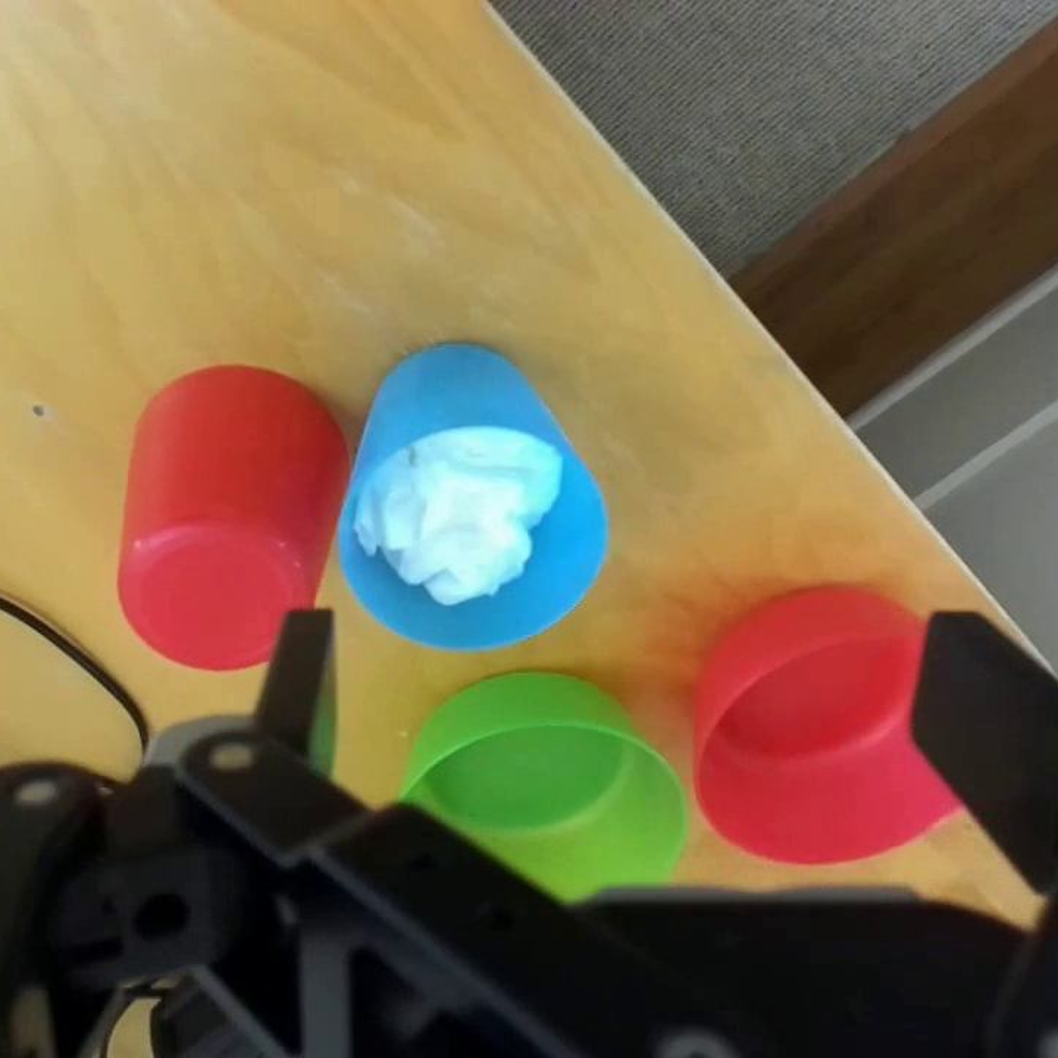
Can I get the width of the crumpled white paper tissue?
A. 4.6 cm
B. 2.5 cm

A

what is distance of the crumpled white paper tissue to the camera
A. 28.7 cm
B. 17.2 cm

A

